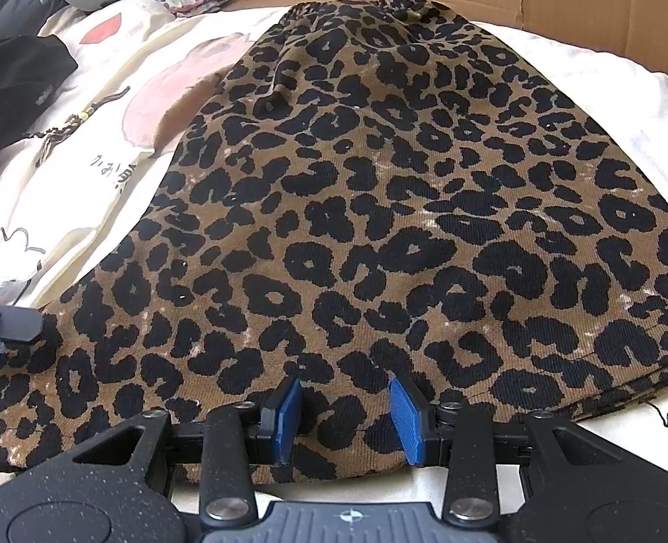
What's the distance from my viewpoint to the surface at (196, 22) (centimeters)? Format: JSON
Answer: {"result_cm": 47.4}
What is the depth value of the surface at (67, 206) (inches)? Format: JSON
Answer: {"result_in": 11.1}
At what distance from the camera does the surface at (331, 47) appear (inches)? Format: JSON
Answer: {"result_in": 10.0}
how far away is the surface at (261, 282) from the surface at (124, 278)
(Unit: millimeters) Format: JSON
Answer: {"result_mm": 79}
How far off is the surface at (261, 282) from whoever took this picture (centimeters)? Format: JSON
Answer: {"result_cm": 18.9}
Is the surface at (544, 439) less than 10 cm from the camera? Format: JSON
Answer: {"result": true}
